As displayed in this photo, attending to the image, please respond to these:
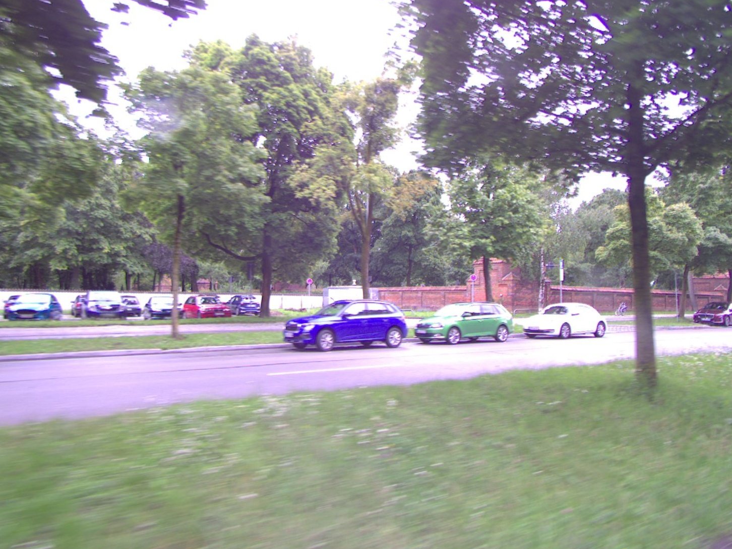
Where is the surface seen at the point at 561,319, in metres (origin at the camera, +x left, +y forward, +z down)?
(-8.15, 21.28, 1.84)

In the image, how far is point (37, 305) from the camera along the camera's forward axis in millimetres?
21644

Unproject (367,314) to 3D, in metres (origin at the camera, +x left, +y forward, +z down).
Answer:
(-0.02, 15.80, 1.25)

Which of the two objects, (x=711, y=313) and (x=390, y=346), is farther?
(x=711, y=313)

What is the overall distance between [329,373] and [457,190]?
50.6 feet

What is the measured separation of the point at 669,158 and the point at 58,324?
19378mm

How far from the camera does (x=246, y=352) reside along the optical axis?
1282cm

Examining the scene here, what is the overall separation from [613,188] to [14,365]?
204 ft

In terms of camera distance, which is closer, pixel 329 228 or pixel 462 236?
pixel 462 236

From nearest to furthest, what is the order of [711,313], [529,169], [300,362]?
1. [529,169]
2. [300,362]
3. [711,313]

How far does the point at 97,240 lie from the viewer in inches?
1616

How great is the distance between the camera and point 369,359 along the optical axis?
37.2ft

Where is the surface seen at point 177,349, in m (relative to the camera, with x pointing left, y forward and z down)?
(5.40, 13.84, 2.05)

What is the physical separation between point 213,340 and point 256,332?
6.63 feet

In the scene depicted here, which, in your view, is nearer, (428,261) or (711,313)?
(711,313)

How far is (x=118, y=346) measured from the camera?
44.6ft

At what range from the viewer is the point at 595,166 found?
9.95 meters

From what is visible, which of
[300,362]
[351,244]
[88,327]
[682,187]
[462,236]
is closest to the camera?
[300,362]

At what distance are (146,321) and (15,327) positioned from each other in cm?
480

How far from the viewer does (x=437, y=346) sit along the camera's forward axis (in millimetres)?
15059

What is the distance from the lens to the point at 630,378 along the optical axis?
6686mm

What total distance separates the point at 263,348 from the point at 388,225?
45112 millimetres

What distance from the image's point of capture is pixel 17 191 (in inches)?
756
